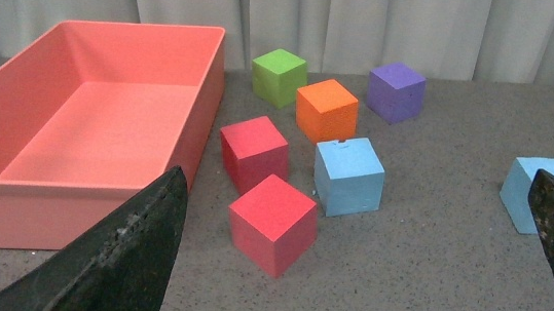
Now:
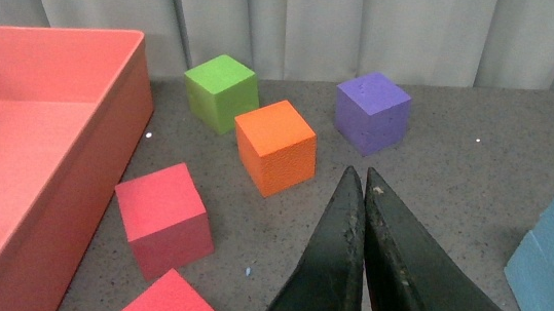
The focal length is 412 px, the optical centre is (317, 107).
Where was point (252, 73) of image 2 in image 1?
[303, 61]
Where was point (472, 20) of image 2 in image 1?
[471, 24]
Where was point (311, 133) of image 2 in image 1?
[355, 100]
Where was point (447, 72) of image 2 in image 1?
[451, 67]
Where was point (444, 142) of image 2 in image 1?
[451, 116]
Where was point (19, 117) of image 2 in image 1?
[119, 94]
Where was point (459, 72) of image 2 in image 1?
[461, 68]
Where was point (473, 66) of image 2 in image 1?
[472, 62]
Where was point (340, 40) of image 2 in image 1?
[368, 39]
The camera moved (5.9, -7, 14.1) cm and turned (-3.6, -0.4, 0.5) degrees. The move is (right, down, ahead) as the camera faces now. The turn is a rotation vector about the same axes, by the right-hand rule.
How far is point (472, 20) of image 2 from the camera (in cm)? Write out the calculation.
Match in image 1: (471, 24)
Lens distortion: small
With the camera's turn undone = (471, 24) rotated by (3.6, 0.4, -0.5) degrees = (476, -5)
Shift in y = -5 - 20 = -25 px
Pixels from centre = -5 - 107 = -112 px
Depth = (focal length * move down - pixels from centre * move ahead) / shift = (412 * (-7) - (-112) * 14.1) / (-25) = (-2884 - (-1579.2)) / (-25) = -1304.8 / (-25) = 52.2 cm
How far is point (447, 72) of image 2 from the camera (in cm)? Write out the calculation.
Match in image 1: (451, 67)
Lens distortion: small
With the camera's turn undone = (451, 67) rotated by (3.6, 0.4, -0.5) degrees = (455, 39)
Shift in y = 39 - 72 = -33 px
Pixels from centre = 39 - 107 = -68 px
Depth = (focal length * move down - pixels from centre * move ahead) / shift = (412 * (-7) - (-68) * 14.1) / (-33) = (-2884 - (-958.8)) / (-33) = -1925.2 / (-33) = 58.3 cm
